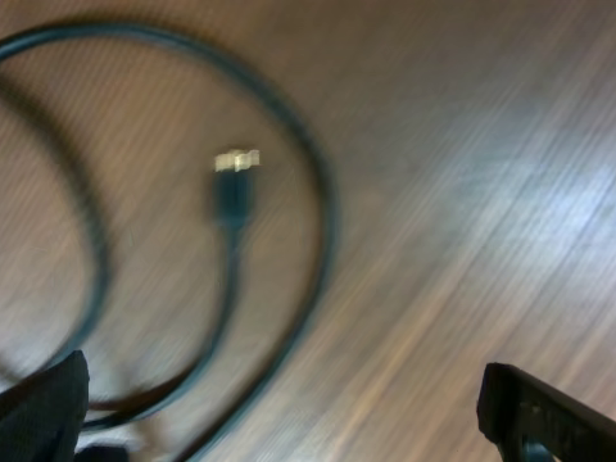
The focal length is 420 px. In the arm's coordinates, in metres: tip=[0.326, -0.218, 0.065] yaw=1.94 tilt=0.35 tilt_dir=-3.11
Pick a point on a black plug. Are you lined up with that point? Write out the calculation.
Black plug: pixel (235, 162)
Where the gripper would land: (268, 297)
Error right in the picture ≈ -0.012 m
Error up in the picture ≈ 0.054 m
Picture right, in the arm's axes = (cos(yaw), sin(yaw)) = (cos(1.94), sin(1.94)) = (-0.361, 0.933)
Picture up, in the arm's axes = (-sin(yaw), cos(yaw)) = (-0.933, -0.361)
Move = error right * picture right + error up * picture up = -0.012 * (-0.361, 0.933) + 0.054 * (-0.933, -0.361) = (-0.046, -0.031) m
Goal = tip + move = (0.326, -0.218) + (-0.046, -0.031) = (0.280, -0.249) m
Distance to move = sqrt((-0.046)^2 + (-0.031)^2) = 0.055 m
Lined up (within 0.02 m)? 0.055 >= 0.02, so no
